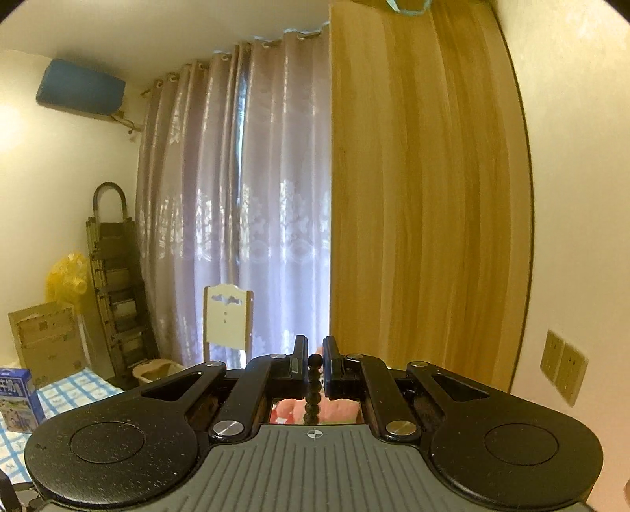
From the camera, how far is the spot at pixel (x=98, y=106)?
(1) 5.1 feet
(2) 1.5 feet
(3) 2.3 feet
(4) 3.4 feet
1

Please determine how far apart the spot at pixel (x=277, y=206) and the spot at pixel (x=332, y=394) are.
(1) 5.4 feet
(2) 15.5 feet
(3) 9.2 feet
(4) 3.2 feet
1

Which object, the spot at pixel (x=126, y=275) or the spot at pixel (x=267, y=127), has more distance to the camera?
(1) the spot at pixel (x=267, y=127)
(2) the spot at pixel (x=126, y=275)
2

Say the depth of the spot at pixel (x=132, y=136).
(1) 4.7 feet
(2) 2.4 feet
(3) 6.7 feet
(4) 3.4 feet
3

